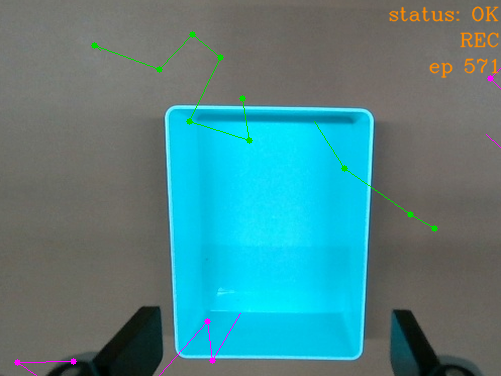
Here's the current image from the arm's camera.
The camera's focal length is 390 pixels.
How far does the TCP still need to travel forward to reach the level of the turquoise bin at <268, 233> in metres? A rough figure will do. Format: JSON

{"result_m": 0.40}

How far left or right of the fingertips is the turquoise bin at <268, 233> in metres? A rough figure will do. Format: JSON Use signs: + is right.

{"right_m": -0.04}

